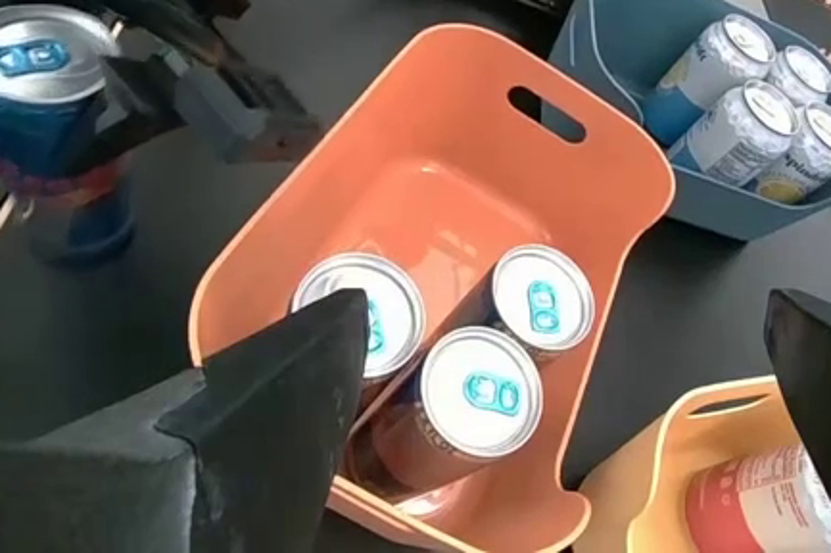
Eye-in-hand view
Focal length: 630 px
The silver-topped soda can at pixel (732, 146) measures 6.0 centimeters across.
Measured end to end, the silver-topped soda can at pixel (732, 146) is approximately 8.8 centimeters.
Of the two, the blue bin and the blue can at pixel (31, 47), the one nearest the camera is the blue can.
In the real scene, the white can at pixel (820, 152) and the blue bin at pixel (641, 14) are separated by 19.2 centimeters, point to point.
